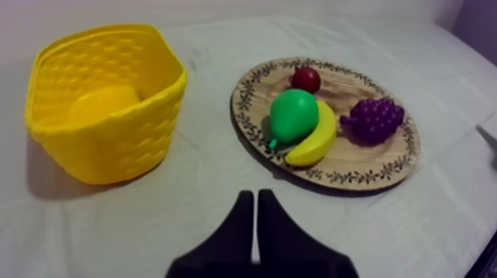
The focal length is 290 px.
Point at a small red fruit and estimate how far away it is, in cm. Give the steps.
Pixel: (306, 79)
Endpoints: (293, 75), (320, 82)
Apparent span = sqrt((320 - 293)^2 + (82 - 75)^2) = 28 px
Real span: about 4.7 cm
Distance = focal length * real span / apparent span = 290 * 4.7 / 28 = 48.7 cm
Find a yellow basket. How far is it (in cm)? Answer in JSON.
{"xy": [106, 148], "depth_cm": 26.1}
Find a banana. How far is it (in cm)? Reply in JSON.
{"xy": [313, 148], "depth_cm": 34.7}
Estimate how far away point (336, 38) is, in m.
0.692
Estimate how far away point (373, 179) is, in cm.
35.7
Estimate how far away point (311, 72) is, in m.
0.458
